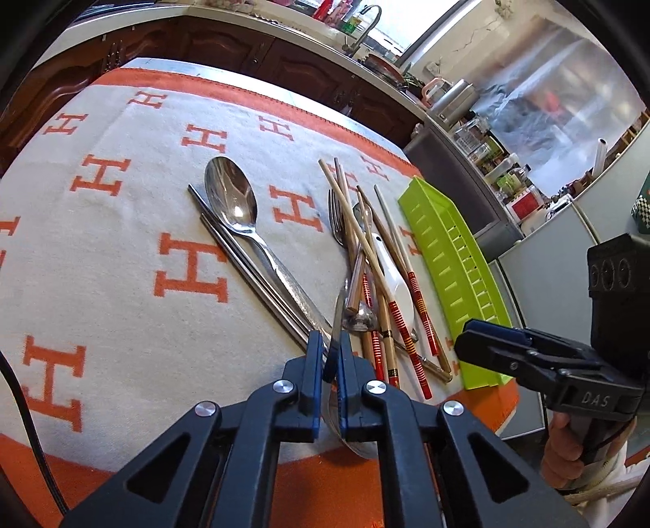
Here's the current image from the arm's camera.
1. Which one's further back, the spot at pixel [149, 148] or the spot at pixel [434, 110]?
The spot at pixel [434, 110]
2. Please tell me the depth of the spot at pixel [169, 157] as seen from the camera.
16.6 cm
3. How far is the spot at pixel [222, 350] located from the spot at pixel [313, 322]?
6.4 cm
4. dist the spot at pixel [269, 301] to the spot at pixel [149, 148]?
17.5 cm
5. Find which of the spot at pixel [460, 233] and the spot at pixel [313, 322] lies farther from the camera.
The spot at pixel [460, 233]
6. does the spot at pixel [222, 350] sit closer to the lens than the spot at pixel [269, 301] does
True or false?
True
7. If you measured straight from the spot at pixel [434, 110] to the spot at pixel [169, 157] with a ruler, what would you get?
126.6 cm
